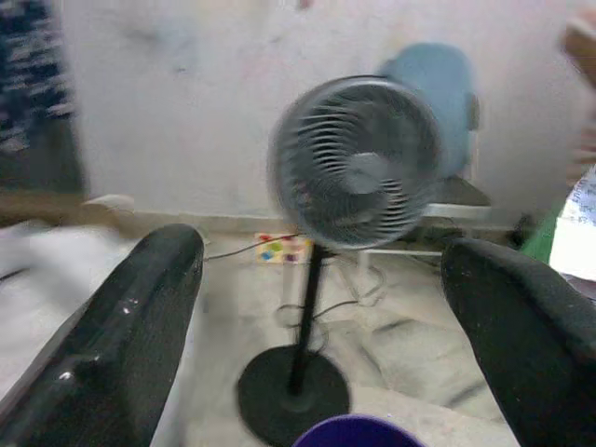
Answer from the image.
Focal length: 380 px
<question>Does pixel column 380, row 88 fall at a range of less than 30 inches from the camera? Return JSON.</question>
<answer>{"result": true}</answer>
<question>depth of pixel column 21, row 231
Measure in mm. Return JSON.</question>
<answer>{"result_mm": 218}</answer>
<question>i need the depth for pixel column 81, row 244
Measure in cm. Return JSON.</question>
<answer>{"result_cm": 24.1}</answer>
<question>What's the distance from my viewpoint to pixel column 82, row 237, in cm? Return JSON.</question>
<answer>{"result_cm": 25.0}</answer>
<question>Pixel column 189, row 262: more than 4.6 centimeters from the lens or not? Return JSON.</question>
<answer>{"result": true}</answer>
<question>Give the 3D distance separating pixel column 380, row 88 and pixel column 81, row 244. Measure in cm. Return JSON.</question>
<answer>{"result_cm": 43.3}</answer>
